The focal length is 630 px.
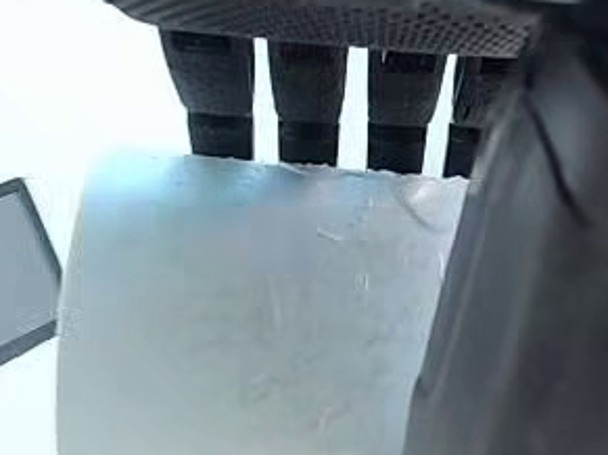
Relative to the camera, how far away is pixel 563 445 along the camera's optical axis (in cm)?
6.0

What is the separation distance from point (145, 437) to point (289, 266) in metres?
0.034

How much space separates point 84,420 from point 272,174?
0.163 ft

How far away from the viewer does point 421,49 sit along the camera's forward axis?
81 millimetres

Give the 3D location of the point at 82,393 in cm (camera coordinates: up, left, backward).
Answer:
(-2.5, 3.3, -10.7)

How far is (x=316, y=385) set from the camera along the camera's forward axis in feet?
0.350

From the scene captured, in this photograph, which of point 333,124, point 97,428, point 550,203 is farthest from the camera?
point 333,124

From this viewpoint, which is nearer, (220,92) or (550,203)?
(550,203)

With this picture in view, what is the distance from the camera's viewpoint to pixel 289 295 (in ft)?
0.367

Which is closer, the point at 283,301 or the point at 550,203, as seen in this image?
the point at 550,203

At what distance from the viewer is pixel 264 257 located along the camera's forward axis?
0.377 ft

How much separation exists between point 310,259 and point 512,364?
2.28 inches

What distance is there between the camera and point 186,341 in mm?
112

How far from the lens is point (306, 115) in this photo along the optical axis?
0.131 meters

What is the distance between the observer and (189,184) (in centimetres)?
12.1

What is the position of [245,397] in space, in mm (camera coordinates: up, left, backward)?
(-28, 9, -108)

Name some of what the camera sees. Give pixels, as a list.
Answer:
- cup [241,362]
